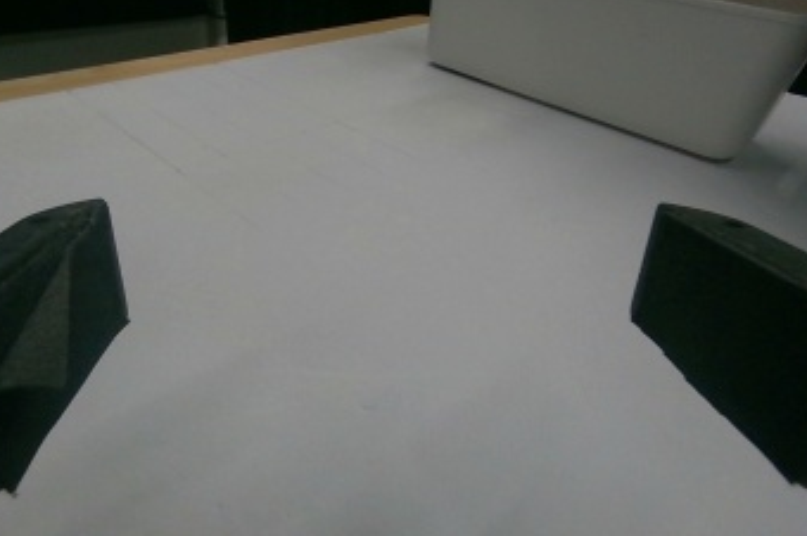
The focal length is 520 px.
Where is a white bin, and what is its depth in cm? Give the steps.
Pixel: (620, 65)
Edge pixels: (430, 23), (791, 82)
Size in the image = √((791 − 430)² + (82 − 23)²) = 366 px
Physical size ≈ 25.8 cm
Depth = focal length × physical size / size in the image = 520 × 25.8 / 366 = 36.7 cm
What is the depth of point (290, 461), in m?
0.154
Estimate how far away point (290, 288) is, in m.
0.217
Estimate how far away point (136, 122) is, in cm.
33.5
